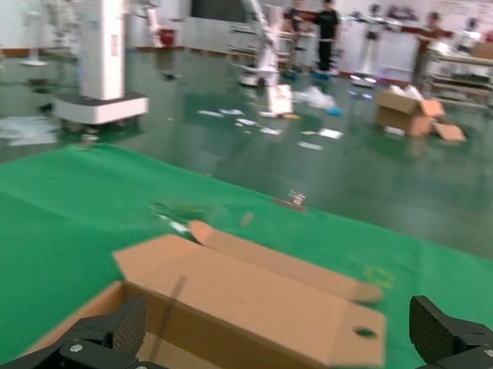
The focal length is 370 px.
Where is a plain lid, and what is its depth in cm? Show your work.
Pixel: (309, 323)
Edges: (119, 251), (383, 352)
Span in the image = √((383 − 119)² + (352 − 251)²) = 283 px
Physical span ≈ 32.5 cm
Depth = focal length × physical span ÷ span in the image = 370 × 32.5 ÷ 283 = 42.5 cm
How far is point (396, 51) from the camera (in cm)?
561.0
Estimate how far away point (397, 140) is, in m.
3.738
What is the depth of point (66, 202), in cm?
64.2
